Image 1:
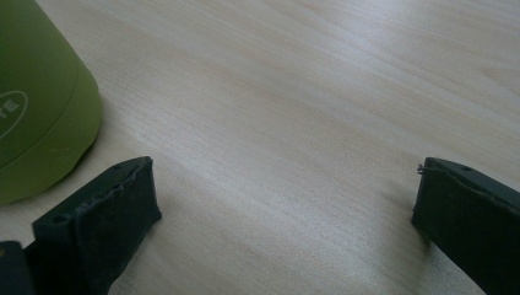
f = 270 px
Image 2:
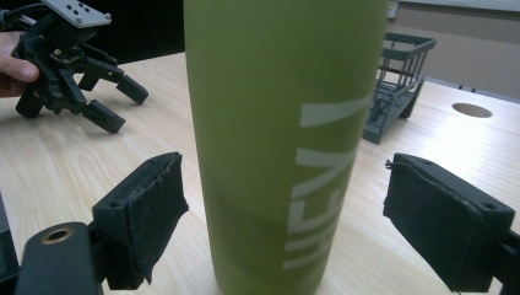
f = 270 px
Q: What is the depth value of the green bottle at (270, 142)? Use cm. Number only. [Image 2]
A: 8
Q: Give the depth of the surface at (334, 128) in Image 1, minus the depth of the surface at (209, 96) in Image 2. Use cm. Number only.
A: 3
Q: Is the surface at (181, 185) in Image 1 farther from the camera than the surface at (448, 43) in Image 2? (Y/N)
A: N
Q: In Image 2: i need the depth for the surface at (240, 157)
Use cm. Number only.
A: 9
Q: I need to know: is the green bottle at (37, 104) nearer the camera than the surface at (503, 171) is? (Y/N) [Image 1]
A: Y
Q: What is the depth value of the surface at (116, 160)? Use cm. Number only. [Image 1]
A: 11
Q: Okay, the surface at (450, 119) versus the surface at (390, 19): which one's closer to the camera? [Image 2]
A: surface at (450, 119)
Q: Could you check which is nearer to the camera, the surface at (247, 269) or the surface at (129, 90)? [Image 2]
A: surface at (247, 269)
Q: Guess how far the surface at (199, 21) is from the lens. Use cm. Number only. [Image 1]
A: 14
